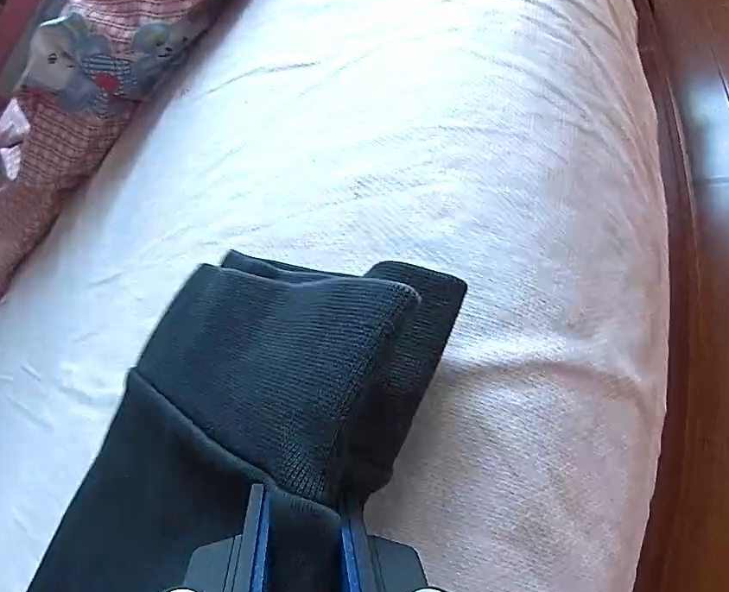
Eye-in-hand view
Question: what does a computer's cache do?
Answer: It keeps frequently used data close at hand so it can be fetched faster.

Question: The crumpled pink quilt @ x=130, y=37 from the ribbed cuffs @ x=328, y=355, distance (centimetres)? No need to be exact. Digits only.
Answer: 46

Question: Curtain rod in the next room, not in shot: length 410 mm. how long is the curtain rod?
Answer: 410 mm

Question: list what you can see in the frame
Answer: A dark garment with ribbed ends, a white bed cover, some pink patterned fabric, reddish-brown wood and the gripper's two jaws.

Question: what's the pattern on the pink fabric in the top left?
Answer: It has a checked pattern with blue-grey cartoon animal figures on it.

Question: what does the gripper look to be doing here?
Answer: It seems to be gripping or folding a dark garment laid on a bed.

Question: So how far away from us is the crumpled pink quilt @ x=130, y=37 in this picture (centimetres)? No need to be exact. Digits only.
Answer: 44

